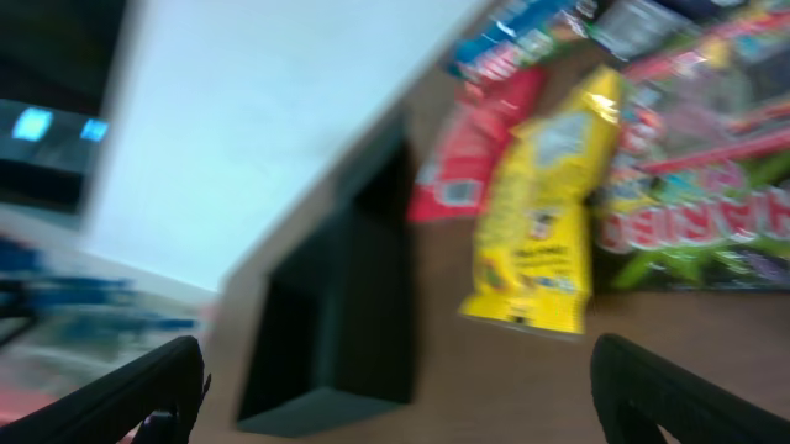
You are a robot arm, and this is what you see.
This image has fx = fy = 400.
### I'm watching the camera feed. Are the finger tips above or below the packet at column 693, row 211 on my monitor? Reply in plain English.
The finger tips appear below the packet at column 693, row 211 in the photo.

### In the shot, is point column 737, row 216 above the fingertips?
Yes.

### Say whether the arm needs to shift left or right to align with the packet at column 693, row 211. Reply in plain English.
To grasp the packet at column 693, row 211, the jaws have to slide right.

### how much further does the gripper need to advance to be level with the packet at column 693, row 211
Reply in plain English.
Along the gripper's pointing direction, the packet at column 693, row 211 lies ahead of the fingertips by 0.120 m.

